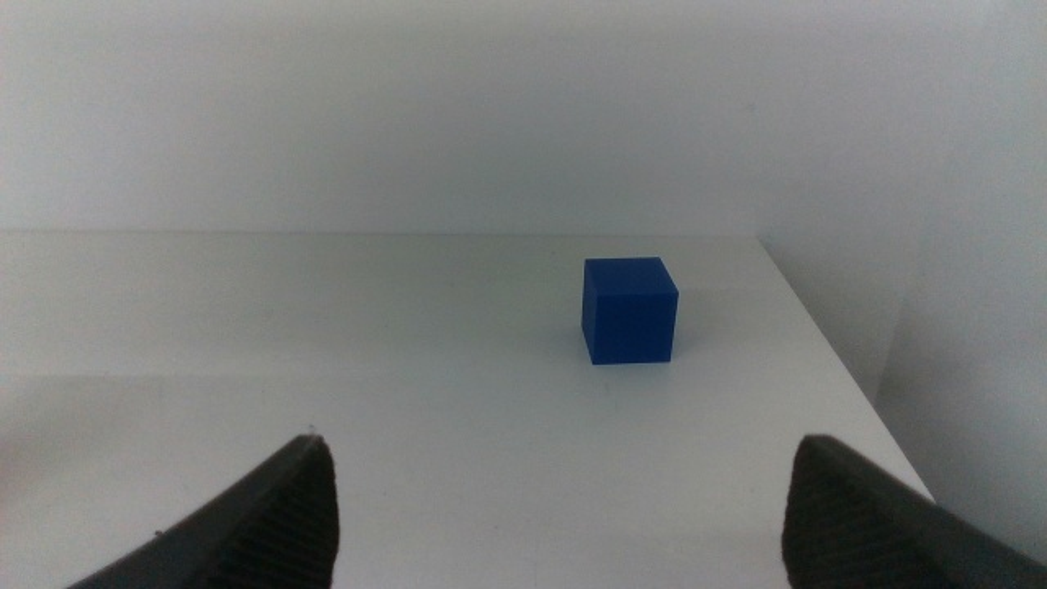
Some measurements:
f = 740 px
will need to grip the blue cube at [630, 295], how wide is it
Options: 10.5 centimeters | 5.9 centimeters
5.9 centimeters
